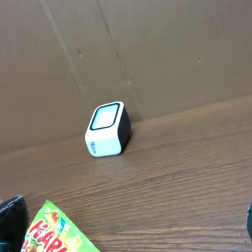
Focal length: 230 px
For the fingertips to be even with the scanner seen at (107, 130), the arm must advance 396 mm.
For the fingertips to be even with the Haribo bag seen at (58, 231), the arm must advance 158 mm.
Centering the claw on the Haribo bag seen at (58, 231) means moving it 112 mm to the left and 201 mm down.
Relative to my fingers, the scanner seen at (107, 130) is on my left.
